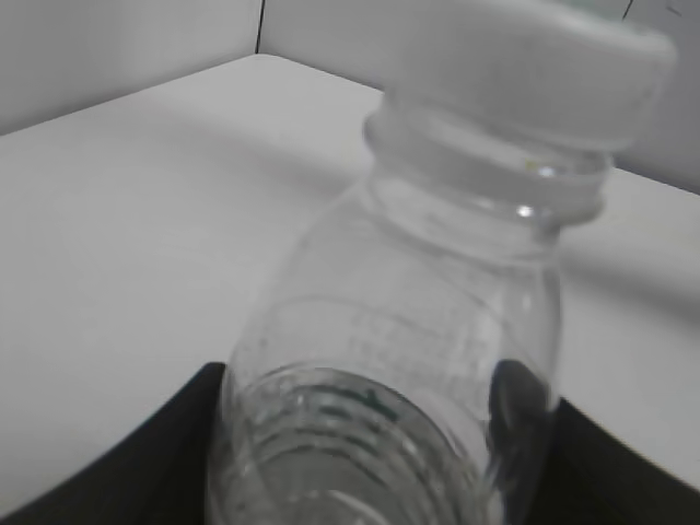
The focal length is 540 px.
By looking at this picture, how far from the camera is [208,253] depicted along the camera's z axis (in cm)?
26.2

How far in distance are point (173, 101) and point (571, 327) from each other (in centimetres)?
30.8

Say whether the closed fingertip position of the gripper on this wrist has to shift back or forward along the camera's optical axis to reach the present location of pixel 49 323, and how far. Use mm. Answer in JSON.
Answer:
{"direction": "forward", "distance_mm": 88}

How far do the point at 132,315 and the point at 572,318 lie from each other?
20.8 centimetres

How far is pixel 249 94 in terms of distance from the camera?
1.427ft

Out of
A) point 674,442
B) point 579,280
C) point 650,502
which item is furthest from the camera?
point 579,280

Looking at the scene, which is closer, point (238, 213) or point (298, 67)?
point (238, 213)

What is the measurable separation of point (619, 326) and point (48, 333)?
26.1cm

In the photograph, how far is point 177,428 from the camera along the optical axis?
0.090 m

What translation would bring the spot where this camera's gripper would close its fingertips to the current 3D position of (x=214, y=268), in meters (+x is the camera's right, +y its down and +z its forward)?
(-0.066, -0.024, 0.133)

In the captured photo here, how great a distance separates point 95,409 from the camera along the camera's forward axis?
18.3 centimetres

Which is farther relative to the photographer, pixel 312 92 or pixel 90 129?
pixel 312 92

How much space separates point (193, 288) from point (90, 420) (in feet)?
0.241

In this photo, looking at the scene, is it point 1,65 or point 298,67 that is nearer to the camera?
point 1,65

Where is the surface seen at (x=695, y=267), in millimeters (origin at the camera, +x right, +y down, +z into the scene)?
(218, 14, 344)

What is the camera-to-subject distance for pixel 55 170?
0.293 meters

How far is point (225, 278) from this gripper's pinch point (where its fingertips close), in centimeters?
14.4

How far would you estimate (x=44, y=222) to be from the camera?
0.839 ft

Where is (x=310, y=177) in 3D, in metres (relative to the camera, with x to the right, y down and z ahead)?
(-0.026, -0.043, 0.344)

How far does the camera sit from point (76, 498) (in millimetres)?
72

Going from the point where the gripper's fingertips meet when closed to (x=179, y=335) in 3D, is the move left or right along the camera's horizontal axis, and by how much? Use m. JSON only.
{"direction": "left", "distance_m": 0.071}

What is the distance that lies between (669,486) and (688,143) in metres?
0.478

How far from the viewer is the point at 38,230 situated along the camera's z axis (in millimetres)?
251

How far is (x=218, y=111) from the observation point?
0.397 metres

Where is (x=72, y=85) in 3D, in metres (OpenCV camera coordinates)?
(-0.186, -0.107, 0.365)

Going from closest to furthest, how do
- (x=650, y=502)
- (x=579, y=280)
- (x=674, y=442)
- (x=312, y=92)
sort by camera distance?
(x=650, y=502)
(x=674, y=442)
(x=579, y=280)
(x=312, y=92)

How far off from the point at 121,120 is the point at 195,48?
148 mm
